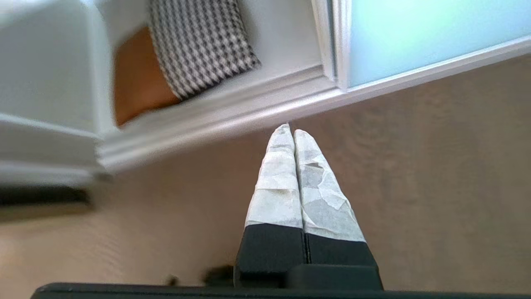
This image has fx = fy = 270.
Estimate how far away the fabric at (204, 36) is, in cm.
67.1
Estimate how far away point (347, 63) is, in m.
0.515
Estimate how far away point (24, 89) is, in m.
0.664
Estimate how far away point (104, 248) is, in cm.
86.9
